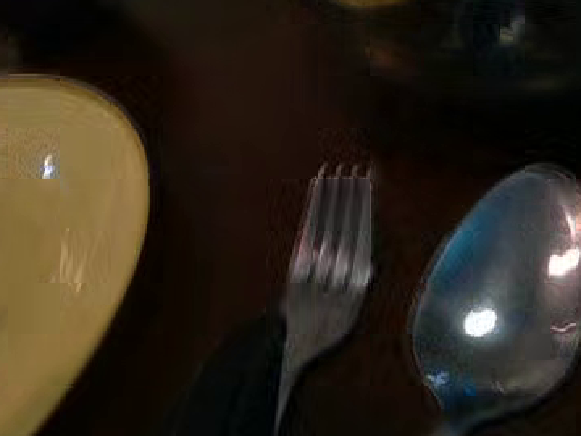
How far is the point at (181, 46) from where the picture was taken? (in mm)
310 millimetres.

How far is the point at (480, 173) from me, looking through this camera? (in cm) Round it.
19 centimetres.

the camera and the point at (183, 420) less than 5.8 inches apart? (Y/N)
Y.

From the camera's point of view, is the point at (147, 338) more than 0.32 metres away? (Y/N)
N.

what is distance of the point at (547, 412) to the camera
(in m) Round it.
0.14 metres.

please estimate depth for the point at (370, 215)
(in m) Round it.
0.19 metres.

